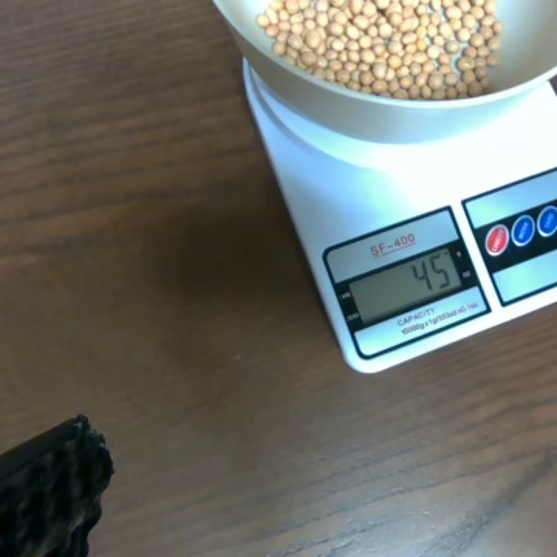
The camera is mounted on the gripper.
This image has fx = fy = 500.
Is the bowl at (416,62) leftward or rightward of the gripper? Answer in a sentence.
The bowl at (416,62) lies to the gripper's right.
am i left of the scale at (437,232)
Yes
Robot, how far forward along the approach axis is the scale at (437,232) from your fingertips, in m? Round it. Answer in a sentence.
The fingertips would draw level with the scale at (437,232) after a forward move of 0.16 meters.
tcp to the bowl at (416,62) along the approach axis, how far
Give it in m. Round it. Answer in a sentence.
Only counting the approach direction, the bowl at (416,62) is forward of the fingertip plane by 0.19 meters.
